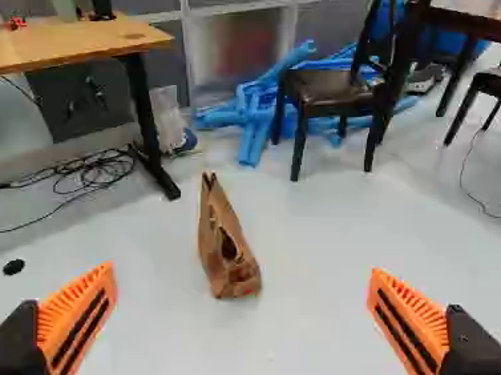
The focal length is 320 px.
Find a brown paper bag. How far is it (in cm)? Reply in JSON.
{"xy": [231, 270], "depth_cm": 104.3}
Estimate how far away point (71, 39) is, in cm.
109.0
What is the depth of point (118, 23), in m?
1.271
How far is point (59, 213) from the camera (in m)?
1.472
